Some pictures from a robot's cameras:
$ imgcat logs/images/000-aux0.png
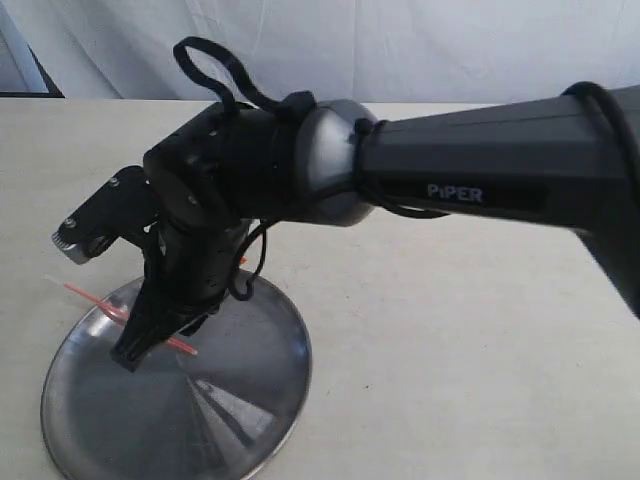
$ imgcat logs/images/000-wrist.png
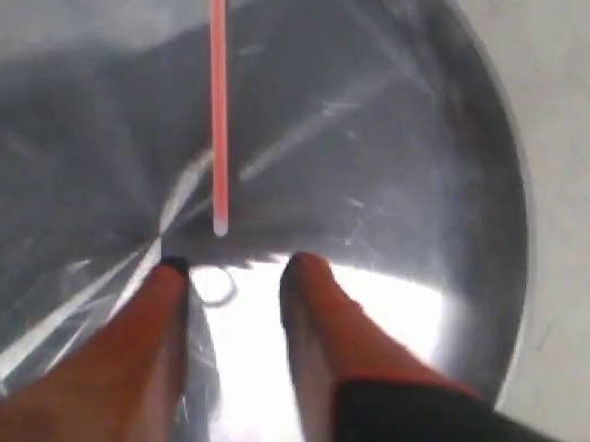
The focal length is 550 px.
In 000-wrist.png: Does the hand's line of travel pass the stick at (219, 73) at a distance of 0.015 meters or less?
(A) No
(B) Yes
A
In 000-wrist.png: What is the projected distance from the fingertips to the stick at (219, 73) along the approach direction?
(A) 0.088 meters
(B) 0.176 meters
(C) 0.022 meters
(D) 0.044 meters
A
